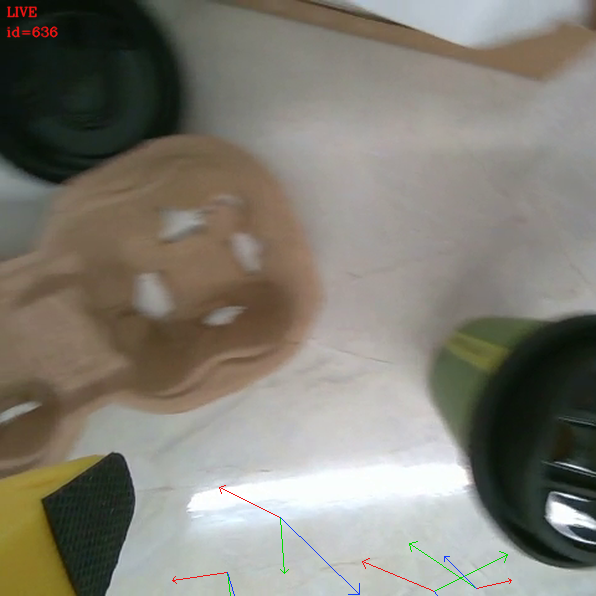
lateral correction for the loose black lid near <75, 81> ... Left.
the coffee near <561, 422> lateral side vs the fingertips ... Right.
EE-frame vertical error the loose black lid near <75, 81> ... Up: 6.6 cm.
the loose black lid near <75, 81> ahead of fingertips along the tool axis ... 16.7 cm.
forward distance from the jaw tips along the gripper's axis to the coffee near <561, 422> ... 5.1 cm.
